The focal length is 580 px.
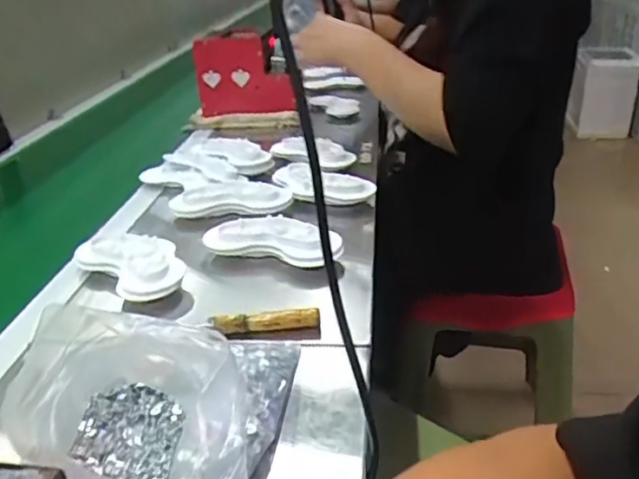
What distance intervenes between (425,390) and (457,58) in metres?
0.909

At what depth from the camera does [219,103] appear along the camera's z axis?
1128 millimetres

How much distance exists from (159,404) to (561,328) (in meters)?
0.817

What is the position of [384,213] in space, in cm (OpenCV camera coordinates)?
(13.7, -5.5, 123.3)

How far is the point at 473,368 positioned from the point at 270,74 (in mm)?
869

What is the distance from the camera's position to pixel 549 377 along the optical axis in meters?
1.141

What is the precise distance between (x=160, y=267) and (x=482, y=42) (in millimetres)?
500

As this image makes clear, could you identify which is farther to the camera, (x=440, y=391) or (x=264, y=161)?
(x=440, y=391)

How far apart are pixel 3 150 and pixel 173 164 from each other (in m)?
0.416

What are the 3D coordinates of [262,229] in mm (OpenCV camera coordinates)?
(-63, -11, 634)

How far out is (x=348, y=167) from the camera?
82.1 cm

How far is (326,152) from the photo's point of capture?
2.891ft

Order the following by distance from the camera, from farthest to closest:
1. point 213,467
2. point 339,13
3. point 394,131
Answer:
point 339,13 → point 394,131 → point 213,467

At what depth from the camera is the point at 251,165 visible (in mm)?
850

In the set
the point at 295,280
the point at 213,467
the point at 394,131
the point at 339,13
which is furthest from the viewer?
the point at 339,13

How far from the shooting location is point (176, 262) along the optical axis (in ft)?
1.945

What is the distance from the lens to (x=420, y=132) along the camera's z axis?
0.819 metres

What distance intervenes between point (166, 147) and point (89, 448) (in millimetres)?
1312

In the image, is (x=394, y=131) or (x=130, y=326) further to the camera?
(x=394, y=131)

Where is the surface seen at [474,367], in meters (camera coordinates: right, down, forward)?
(0.388, 0.321, 1.455)

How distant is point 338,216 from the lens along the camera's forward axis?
0.722 m

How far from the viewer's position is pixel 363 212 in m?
0.741

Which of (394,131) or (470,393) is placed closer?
(394,131)
